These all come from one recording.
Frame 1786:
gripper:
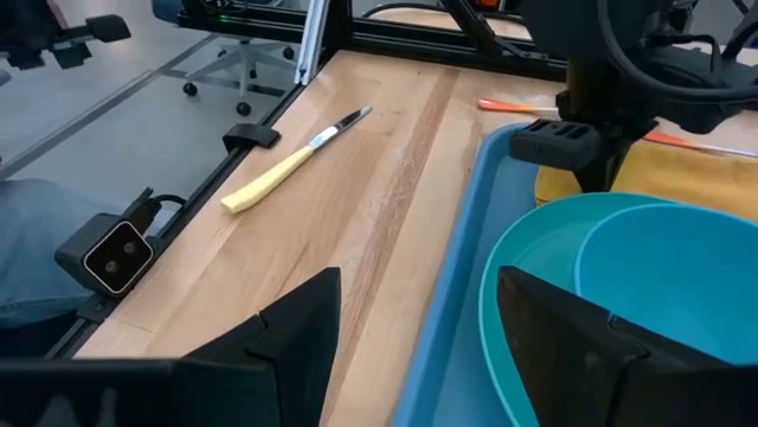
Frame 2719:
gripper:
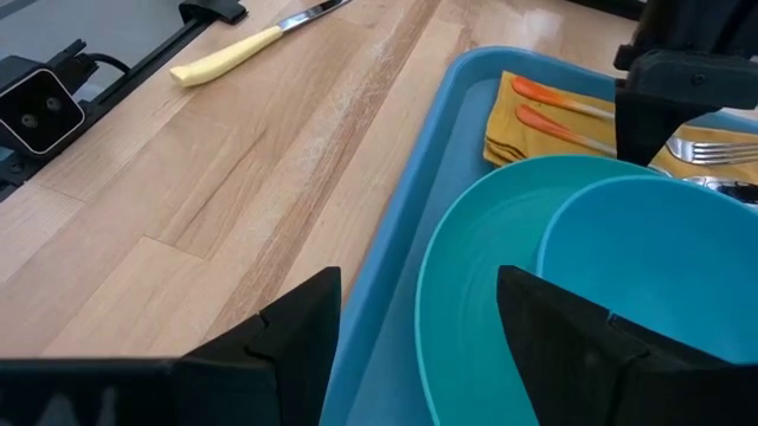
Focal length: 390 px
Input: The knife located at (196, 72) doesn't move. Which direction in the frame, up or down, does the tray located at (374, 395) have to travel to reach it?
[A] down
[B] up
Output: [B] up
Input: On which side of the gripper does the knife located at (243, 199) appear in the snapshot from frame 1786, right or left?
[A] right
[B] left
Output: [B] left
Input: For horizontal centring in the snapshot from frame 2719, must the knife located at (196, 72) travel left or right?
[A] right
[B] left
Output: [A] right
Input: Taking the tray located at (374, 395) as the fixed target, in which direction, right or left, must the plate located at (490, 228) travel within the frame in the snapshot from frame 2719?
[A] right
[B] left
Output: [B] left
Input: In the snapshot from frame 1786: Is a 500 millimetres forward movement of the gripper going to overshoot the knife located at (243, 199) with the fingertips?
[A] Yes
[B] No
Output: [A] Yes
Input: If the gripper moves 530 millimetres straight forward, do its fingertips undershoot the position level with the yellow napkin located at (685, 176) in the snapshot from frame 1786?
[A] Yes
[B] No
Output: [B] No
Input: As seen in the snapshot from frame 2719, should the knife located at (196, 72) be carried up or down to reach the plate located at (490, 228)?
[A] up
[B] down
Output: [B] down
